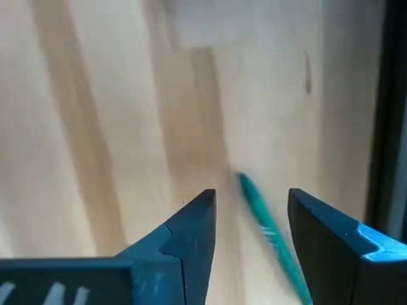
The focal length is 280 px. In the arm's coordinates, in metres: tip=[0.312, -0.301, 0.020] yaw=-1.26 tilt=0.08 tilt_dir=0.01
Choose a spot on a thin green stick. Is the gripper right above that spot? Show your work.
Thin green stick: pixel (269, 234)
Going straight down, the gripper lands at: (250, 175)
Gap right in the picture: about 0.011 m
Gap up in the picture: about -0.035 m
Picture right, in the arm's axes = (cos(yaw), sin(yaw)) = (cos(-1.26), sin(-1.26)) = (0.306, -0.952)
Picture up, in the arm's axes = (-sin(yaw), cos(yaw)) = (0.952, 0.306)
Move = gap right * picture right + gap up * picture up = 0.011 * (0.306, -0.952) + (-0.035) * (0.952, 0.306) = (-0.030, -0.021) m
Goal = tip + move = (0.312, -0.301) + (-0.030, -0.021) = (0.282, -0.322) m
Distance to move = sqrt((-0.030)^2 + (-0.021)^2) = 0.037 m
Lined up (within 0.02 m)? 0.037 >= 0.02, so no
